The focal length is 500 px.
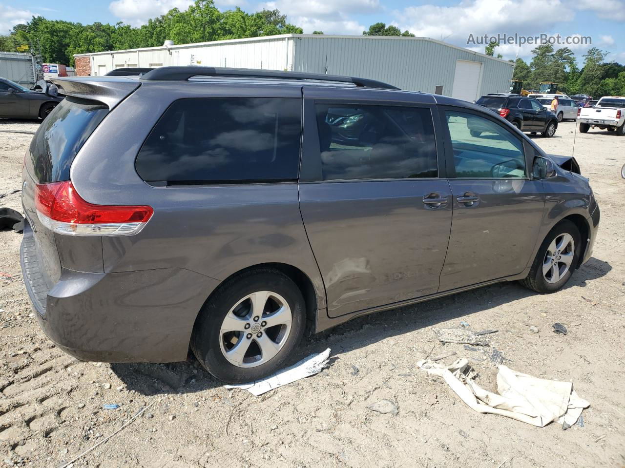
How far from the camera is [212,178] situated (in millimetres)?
2781

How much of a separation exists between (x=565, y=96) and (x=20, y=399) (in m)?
41.4

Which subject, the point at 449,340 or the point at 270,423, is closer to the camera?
the point at 270,423

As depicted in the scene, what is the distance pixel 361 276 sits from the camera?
341cm

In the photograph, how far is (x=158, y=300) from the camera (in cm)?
266

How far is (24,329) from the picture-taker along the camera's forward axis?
361cm

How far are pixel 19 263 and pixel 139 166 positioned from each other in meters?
2.95

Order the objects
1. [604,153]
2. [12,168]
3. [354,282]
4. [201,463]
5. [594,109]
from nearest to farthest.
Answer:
[201,463], [354,282], [12,168], [604,153], [594,109]

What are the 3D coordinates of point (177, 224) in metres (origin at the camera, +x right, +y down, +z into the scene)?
(-0.71, -0.05, 2.61)

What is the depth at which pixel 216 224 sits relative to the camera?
8.91 feet

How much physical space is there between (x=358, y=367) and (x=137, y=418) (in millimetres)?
1468

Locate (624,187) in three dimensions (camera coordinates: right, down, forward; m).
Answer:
(7.02, -1.05, 11.18)

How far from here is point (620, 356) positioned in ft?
12.7

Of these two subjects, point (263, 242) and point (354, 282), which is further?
point (354, 282)

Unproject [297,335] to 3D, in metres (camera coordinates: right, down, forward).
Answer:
(-0.10, 0.67, 3.31)

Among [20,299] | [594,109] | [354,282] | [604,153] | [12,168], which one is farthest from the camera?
[594,109]

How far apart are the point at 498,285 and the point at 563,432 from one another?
7.73ft

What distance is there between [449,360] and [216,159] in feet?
7.32

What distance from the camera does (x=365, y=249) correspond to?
334 cm

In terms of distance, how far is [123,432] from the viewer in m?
2.71

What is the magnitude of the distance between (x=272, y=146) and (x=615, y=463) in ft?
8.66

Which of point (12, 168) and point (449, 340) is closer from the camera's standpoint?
point (449, 340)

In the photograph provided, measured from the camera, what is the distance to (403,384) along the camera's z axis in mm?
3322
